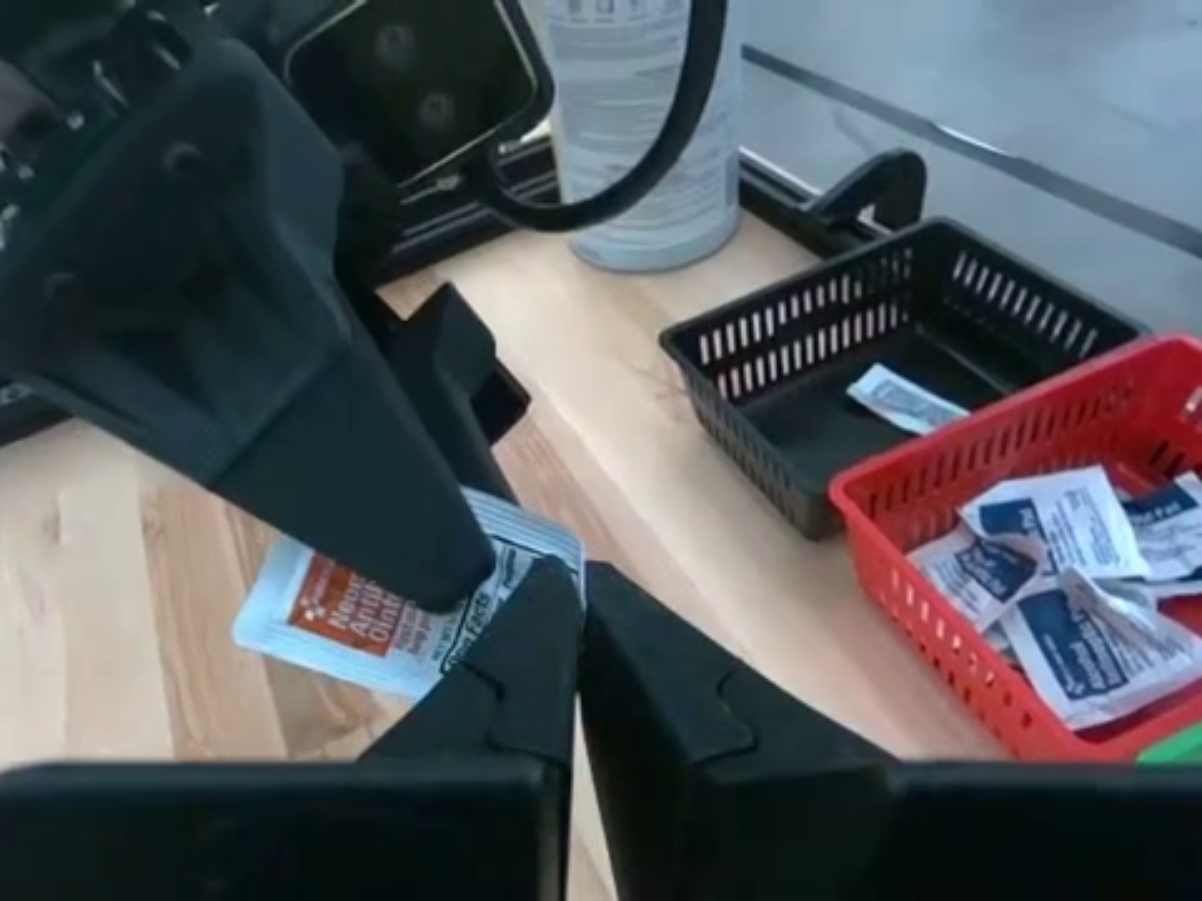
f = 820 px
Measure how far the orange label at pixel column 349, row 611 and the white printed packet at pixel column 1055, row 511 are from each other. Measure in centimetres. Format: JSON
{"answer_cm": 29.1}
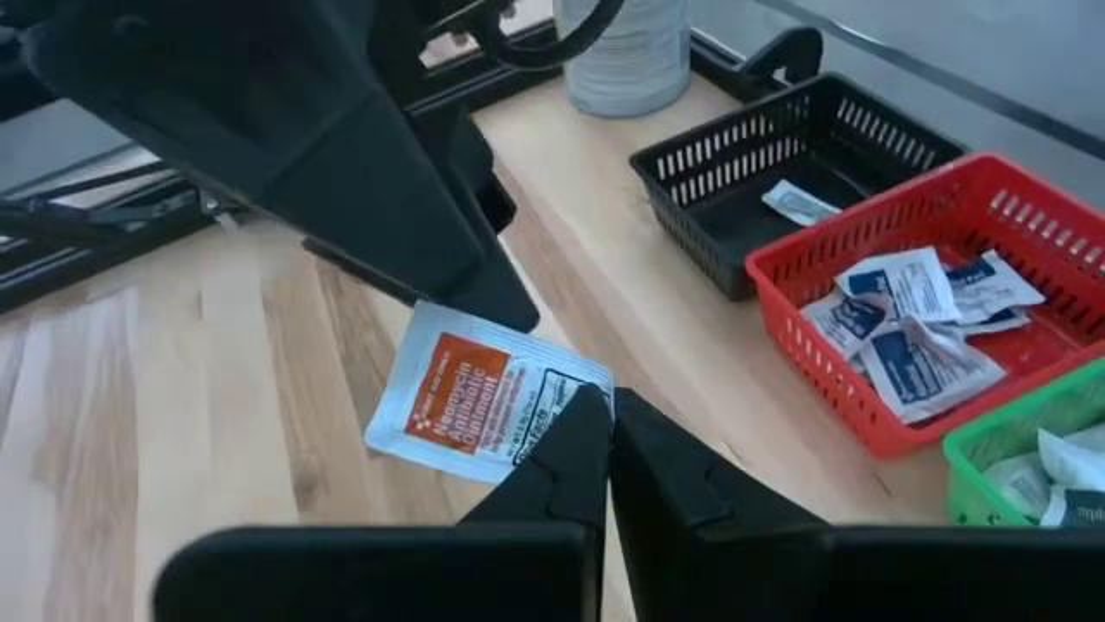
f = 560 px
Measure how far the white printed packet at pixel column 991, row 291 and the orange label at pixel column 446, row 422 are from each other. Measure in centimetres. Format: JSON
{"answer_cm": 31.2}
